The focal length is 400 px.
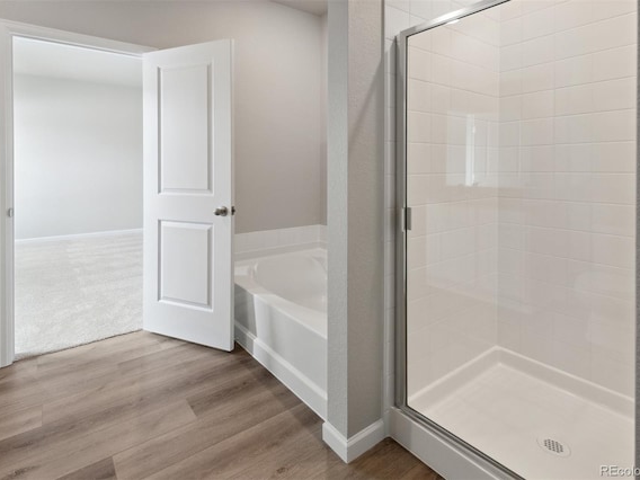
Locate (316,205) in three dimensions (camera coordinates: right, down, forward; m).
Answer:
(-0.04, -0.31, 3.67)

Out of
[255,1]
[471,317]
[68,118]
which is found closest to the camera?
[471,317]

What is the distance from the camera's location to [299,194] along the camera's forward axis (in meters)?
3.56

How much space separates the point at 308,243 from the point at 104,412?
6.86 feet

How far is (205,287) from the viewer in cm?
268

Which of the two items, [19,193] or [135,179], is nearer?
[19,193]

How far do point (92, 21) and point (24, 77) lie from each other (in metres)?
5.24

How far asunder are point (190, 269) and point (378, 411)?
5.23 feet

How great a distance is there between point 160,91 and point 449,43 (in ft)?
6.36

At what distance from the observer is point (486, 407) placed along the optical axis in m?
1.87

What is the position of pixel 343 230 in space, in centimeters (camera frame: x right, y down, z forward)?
(9, -4, 159)

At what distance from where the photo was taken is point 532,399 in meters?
1.94

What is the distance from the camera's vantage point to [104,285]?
409 centimetres

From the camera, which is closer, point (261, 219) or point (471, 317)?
point (471, 317)

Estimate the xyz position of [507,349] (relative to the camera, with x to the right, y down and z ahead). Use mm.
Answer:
(1020, 598, 2216)

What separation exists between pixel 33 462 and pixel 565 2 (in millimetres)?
3063

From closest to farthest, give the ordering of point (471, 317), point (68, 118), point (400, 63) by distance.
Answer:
1. point (400, 63)
2. point (471, 317)
3. point (68, 118)

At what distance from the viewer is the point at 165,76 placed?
2.72m

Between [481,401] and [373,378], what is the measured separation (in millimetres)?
599

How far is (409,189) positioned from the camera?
1.69m

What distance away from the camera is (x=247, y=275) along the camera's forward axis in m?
2.86

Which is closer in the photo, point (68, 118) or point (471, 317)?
point (471, 317)

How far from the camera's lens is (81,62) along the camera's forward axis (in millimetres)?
5706
